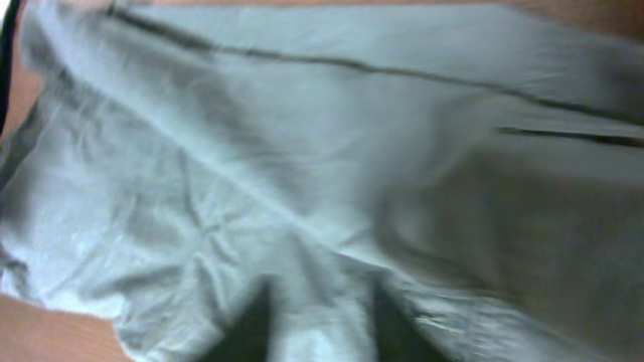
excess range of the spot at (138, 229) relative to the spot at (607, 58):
9.3 cm
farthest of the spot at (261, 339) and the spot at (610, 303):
the spot at (610, 303)
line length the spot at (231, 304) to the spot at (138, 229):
10.4 cm
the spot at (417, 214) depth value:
19.0 cm
